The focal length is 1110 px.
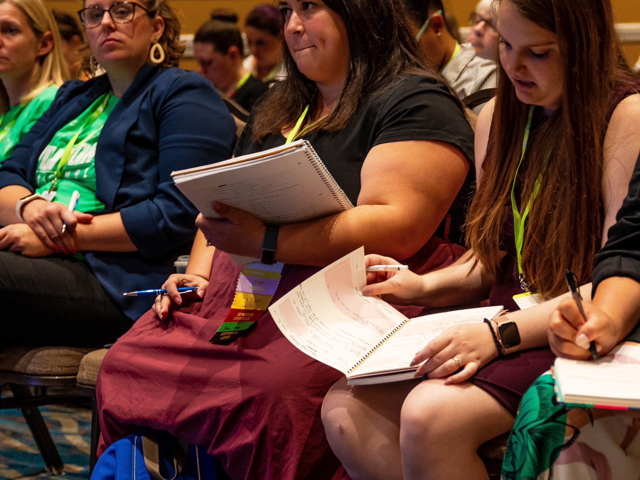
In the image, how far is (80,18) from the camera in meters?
2.87

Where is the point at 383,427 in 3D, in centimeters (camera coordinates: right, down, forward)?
(11, 31, 184)

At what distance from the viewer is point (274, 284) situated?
2178mm

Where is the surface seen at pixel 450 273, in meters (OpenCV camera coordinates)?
(0.25, 0.06, 2.11)

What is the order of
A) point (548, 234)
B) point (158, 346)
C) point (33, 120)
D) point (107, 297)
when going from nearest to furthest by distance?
point (548, 234) < point (158, 346) < point (107, 297) < point (33, 120)

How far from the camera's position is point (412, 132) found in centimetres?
219

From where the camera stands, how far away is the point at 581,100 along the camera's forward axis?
1864 millimetres

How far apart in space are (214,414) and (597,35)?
3.13 feet

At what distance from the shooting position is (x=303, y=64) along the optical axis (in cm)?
239

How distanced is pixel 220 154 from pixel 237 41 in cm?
283

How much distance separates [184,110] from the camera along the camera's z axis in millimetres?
2726

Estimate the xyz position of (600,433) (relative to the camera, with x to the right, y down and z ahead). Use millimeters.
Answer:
(389, 268, 1523)

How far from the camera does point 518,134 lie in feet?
6.55

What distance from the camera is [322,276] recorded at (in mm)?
1984

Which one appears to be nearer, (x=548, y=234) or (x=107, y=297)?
(x=548, y=234)

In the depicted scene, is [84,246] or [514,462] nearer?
[514,462]

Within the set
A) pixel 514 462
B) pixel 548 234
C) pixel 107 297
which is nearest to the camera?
pixel 514 462

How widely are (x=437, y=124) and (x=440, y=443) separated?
2.48ft

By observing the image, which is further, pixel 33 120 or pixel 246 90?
pixel 246 90

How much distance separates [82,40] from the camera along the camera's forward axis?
15.4 feet

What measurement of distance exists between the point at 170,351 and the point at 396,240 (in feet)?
1.64

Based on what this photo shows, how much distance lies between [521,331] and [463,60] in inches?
71.3

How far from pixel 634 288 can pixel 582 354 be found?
148 millimetres
